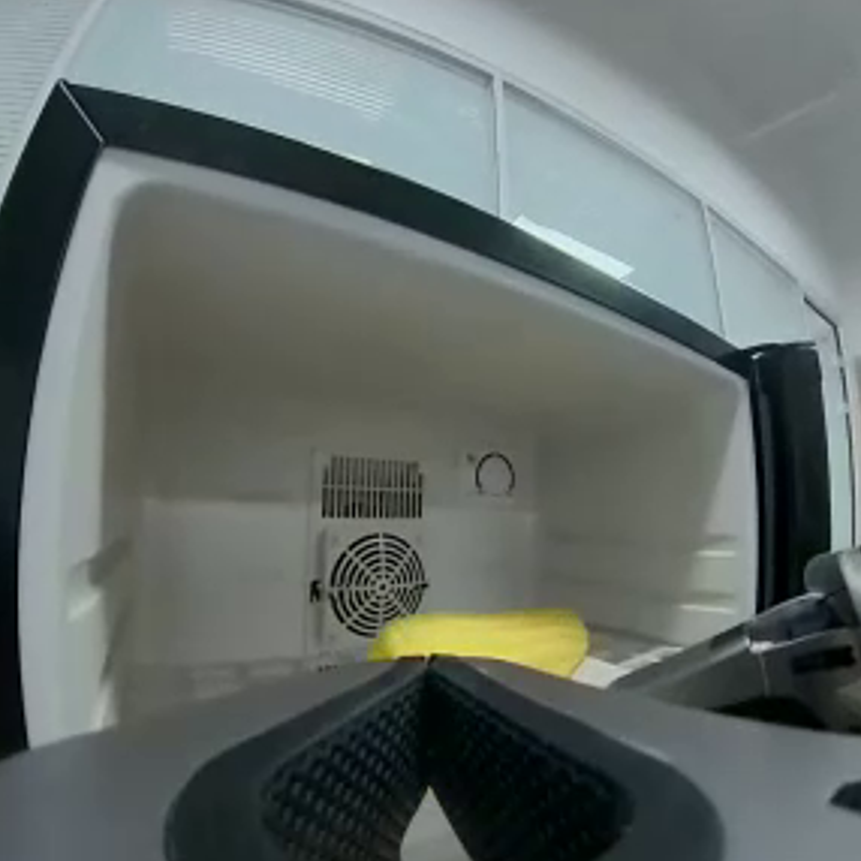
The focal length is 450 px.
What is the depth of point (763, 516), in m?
0.263
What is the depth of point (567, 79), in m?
1.318
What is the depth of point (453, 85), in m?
1.082
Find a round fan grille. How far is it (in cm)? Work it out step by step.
Location: (368, 576)
Edges: (331, 607), (420, 557)
Size in pixels = sqrt((420 - 331)**2 + (607 - 557)**2) = 102 px
Actual size ~ 7.8 cm
Distance from the camera = focal length * actual size / size in pixels = 450 * 7.8 / 102 = 34.4 cm
